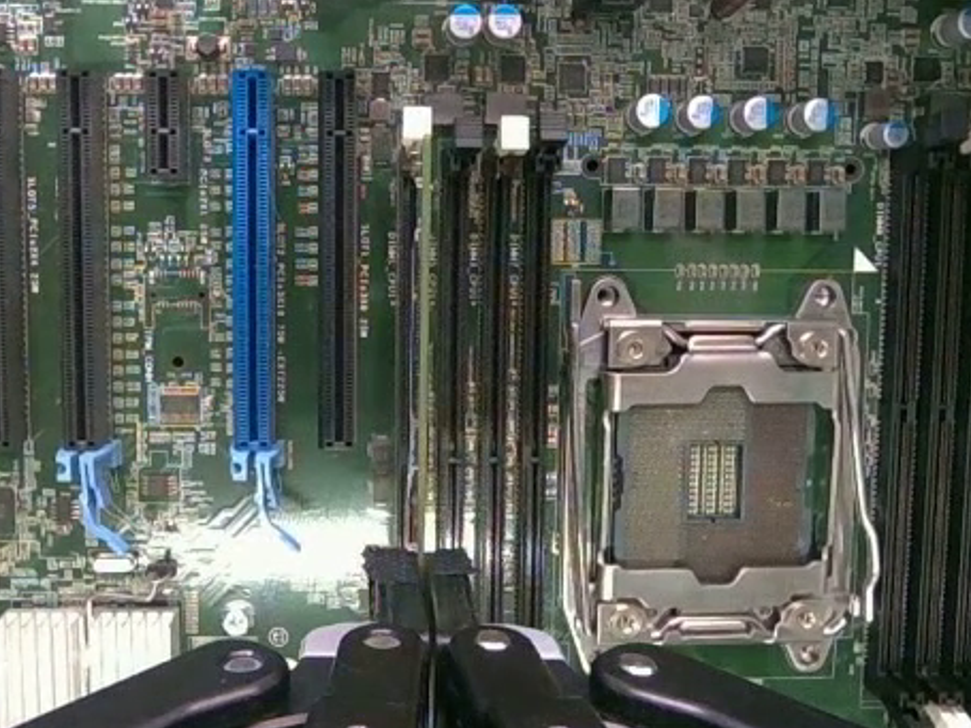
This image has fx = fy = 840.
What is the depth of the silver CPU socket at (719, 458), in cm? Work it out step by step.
Real size ≈ 8.3 cm
Edges: (718, 640), (721, 320)
Apparent size = √((721 − 718)² + (640 − 320)²) = 320 px
Distance = focal length × real size ÷ apparent size = 840 × 8.3 ÷ 320 = 21.8 cm
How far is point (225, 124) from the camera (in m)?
0.206
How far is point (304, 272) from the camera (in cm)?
21.0
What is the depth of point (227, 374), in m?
0.211
